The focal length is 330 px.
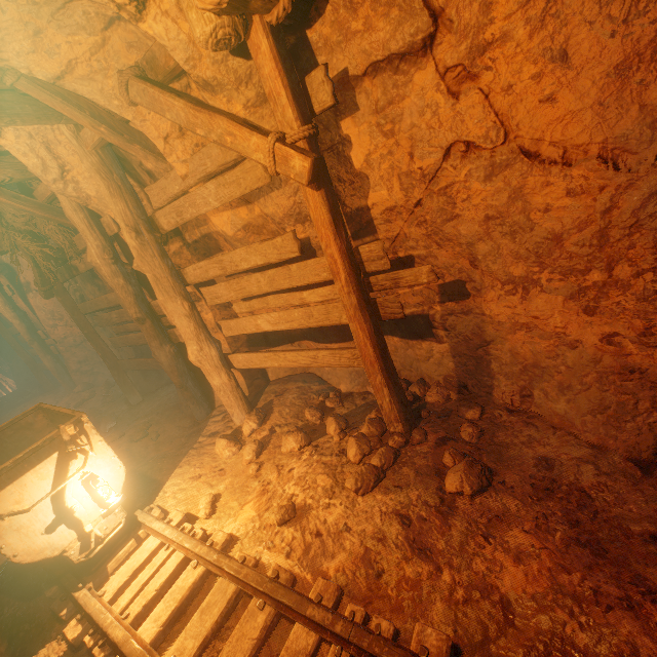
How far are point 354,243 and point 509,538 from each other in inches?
111

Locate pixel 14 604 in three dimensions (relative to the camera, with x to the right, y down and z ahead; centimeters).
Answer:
(-313, 275, 328)

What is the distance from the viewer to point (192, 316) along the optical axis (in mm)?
4375

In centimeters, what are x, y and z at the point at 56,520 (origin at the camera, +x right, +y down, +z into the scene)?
(-242, 172, 293)

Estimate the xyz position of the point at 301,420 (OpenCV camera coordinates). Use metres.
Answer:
(-0.37, 1.26, 4.52)

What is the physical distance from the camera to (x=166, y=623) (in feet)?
8.44

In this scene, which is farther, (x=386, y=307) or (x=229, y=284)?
(x=229, y=284)

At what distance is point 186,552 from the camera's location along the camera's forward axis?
306cm

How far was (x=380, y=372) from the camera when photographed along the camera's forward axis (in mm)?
3123

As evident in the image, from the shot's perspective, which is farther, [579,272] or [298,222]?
[298,222]

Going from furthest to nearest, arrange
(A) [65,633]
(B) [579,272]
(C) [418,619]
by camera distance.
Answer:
(A) [65,633] > (B) [579,272] > (C) [418,619]

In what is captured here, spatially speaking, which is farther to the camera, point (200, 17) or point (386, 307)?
point (386, 307)

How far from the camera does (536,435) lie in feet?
9.39

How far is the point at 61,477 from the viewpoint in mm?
2979

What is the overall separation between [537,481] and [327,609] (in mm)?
1853

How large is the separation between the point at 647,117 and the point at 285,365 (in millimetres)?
3711

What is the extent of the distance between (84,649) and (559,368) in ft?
15.2

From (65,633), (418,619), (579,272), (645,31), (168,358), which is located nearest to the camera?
(645,31)

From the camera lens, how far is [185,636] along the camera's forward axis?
2414 millimetres

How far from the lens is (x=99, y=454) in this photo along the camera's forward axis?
3.23 metres

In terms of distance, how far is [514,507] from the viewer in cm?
256

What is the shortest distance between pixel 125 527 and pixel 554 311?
16.1 feet

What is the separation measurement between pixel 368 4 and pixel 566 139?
1.61m
